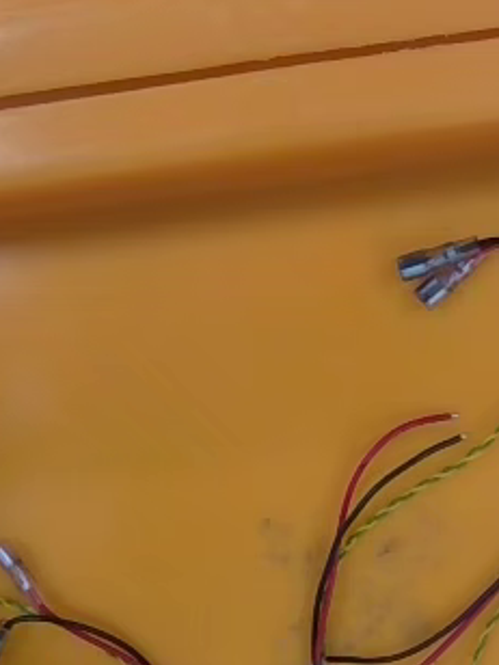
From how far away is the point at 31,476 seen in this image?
26.2 cm

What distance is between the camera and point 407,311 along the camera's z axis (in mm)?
241

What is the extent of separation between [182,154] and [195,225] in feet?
0.213

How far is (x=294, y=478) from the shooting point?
0.828ft

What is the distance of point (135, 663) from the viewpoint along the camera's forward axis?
0.266 metres

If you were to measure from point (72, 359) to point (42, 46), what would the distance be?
0.099 meters

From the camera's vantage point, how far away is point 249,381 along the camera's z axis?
0.250 m

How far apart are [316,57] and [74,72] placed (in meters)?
0.047

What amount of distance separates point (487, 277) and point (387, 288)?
2.8 centimetres

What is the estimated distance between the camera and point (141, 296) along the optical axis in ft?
0.819

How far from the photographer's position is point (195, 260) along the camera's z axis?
0.246 meters

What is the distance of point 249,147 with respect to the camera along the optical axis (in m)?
0.178

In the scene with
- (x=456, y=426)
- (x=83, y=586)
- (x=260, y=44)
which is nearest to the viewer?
(x=260, y=44)

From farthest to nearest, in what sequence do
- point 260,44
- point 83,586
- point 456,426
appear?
1. point 83,586
2. point 456,426
3. point 260,44

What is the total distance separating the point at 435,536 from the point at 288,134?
133 millimetres

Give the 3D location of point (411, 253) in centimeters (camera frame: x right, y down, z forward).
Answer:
(4.5, -2.1, 23.9)

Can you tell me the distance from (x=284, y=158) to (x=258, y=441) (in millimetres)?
95

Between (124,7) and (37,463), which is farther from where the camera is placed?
(37,463)

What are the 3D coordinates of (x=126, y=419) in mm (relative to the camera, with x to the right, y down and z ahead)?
(-36, 26, 256)

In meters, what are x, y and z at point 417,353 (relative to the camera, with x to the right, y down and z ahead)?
(0.048, 0.006, 0.243)

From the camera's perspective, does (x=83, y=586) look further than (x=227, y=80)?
Yes

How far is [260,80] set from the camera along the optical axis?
17.5 cm
